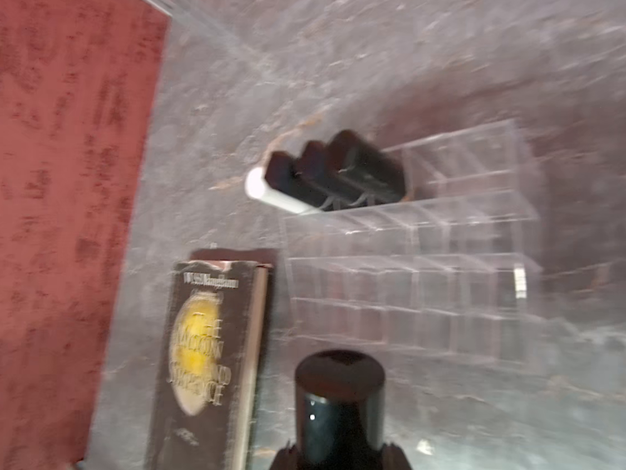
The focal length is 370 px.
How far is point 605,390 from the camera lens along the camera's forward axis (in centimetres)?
16.6

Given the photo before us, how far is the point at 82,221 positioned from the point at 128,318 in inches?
6.76

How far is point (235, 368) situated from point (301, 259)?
0.341ft

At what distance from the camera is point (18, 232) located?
539 millimetres

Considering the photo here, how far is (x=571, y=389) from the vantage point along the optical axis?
6.90 inches

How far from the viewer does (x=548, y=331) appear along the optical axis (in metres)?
0.19

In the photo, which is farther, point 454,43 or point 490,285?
point 454,43

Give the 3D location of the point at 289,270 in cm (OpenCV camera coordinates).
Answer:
(-1.9, 3.0, 32.6)

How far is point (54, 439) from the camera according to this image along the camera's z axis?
22.47 inches

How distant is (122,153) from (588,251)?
64.9cm

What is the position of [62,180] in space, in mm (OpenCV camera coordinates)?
(-365, -73, 576)

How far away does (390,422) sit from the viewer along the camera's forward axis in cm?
23.7

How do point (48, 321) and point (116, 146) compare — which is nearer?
point (48, 321)

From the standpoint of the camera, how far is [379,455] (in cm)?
7.8

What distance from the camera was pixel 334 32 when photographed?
349 mm

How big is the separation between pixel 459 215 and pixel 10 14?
630 mm

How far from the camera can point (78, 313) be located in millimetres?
591

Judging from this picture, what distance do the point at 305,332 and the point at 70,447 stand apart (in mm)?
519

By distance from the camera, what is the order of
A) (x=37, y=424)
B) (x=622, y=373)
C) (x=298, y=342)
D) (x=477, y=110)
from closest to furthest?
1. (x=622, y=373)
2. (x=477, y=110)
3. (x=298, y=342)
4. (x=37, y=424)

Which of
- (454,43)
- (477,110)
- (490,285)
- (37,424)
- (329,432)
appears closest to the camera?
(329,432)

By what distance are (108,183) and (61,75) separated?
0.15 meters

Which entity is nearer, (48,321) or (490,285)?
(490,285)

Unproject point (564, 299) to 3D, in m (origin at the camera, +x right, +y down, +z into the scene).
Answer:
(0.131, 0.031, 0.185)
